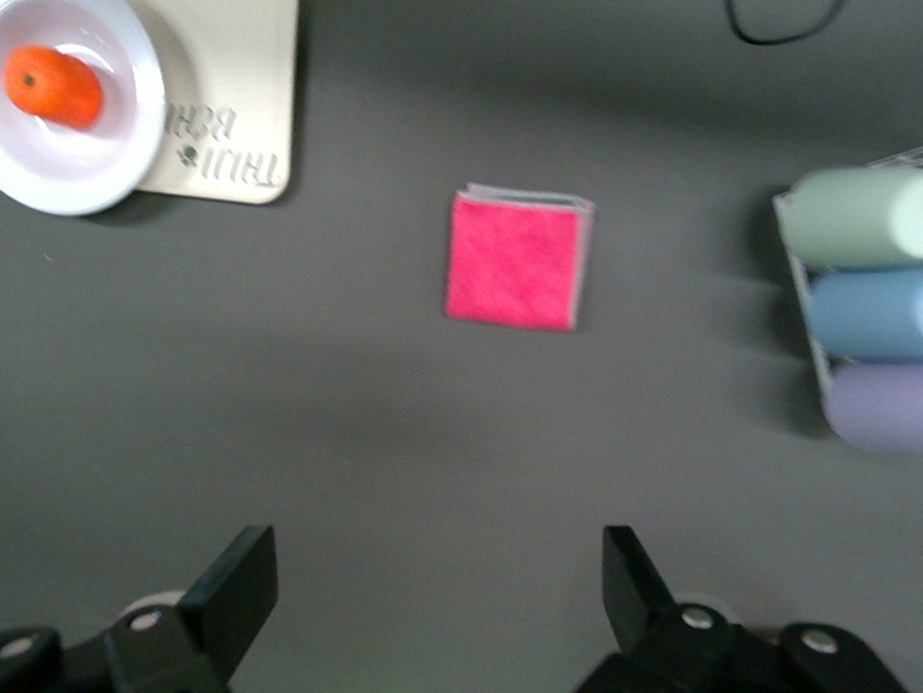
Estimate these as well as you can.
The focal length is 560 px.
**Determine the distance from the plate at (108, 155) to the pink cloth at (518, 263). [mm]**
about 420 millimetres

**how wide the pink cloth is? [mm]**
about 122 millimetres

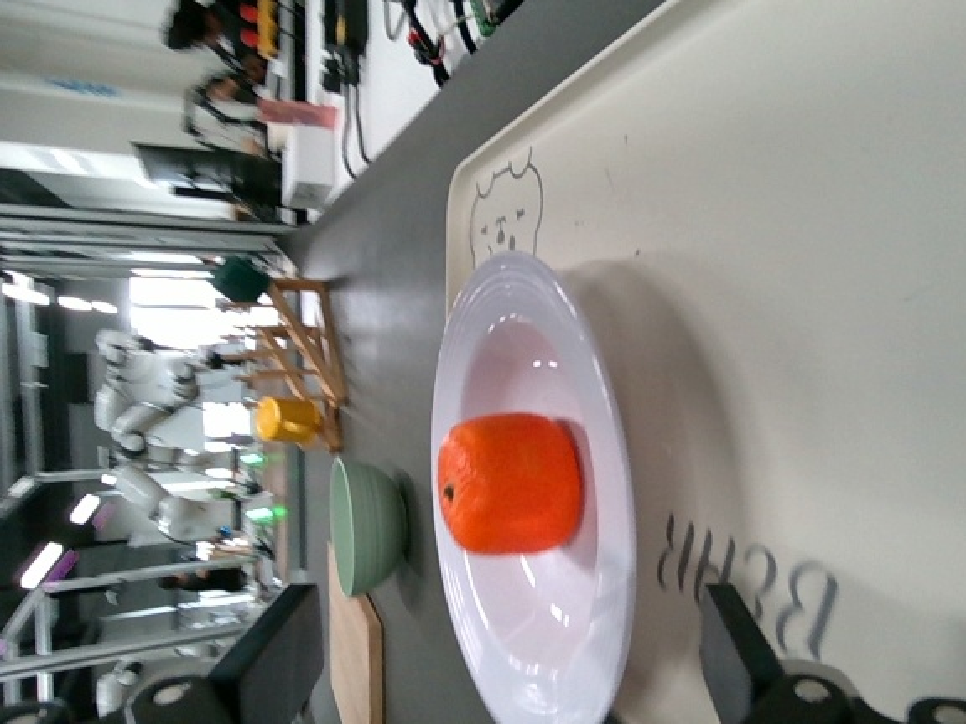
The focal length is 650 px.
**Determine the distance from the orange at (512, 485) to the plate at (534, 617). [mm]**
about 81 millimetres

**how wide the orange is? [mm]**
about 63 millimetres

